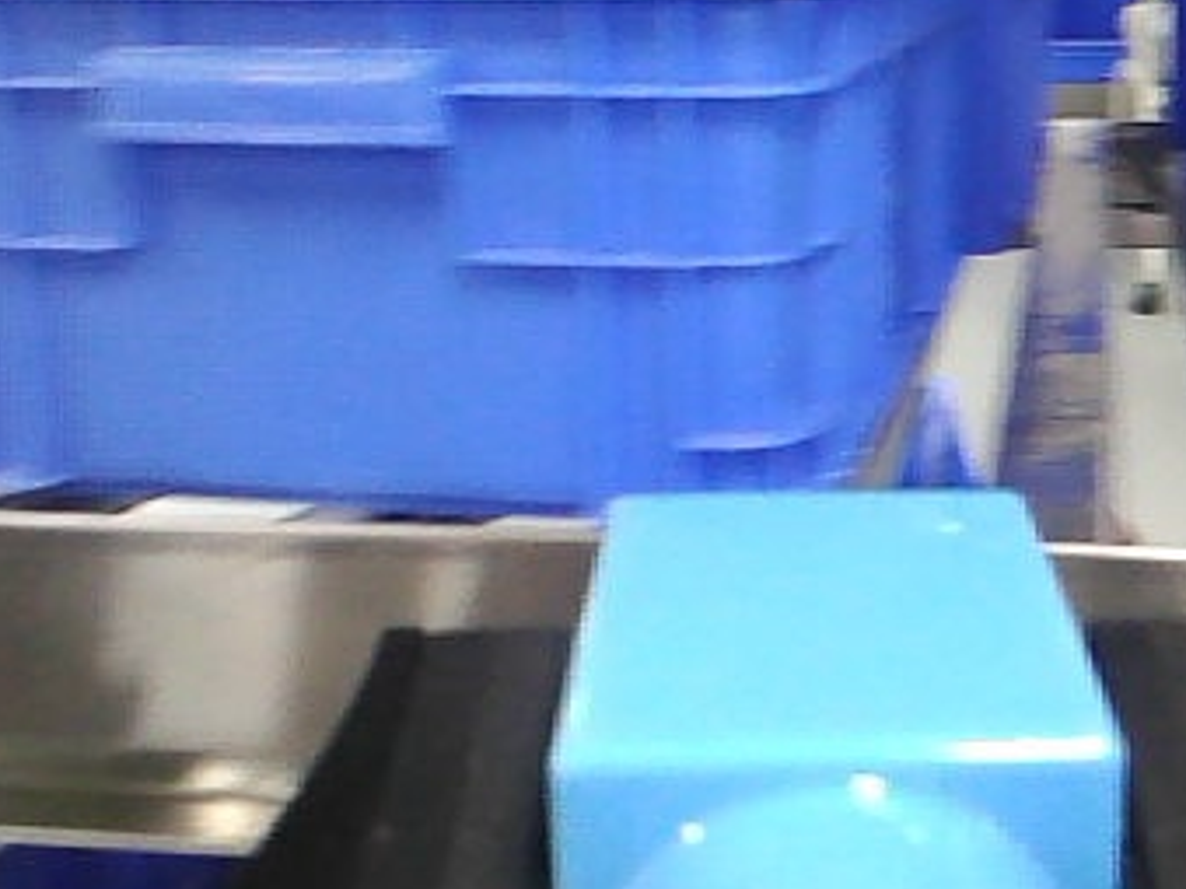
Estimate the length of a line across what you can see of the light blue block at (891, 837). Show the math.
Real size ≈ 3.0 cm
Endpoints: (556, 847), (1122, 831)
Size in pixels = √((1122 − 556)² + (847 − 831)²) = 566 px
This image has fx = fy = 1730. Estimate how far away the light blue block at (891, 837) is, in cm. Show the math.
Distance from the camera = focal length × real size / size in pixels = 1730 × 3.0 / 566 = 9.2 cm
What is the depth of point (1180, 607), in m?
0.432
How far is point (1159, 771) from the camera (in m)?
0.097
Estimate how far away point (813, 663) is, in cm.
9.7
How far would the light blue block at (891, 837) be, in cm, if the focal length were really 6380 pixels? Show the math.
Distance from the camera = focal length × real size / size in pixels = 6380 × 3.0 / 566 = 33.8 cm
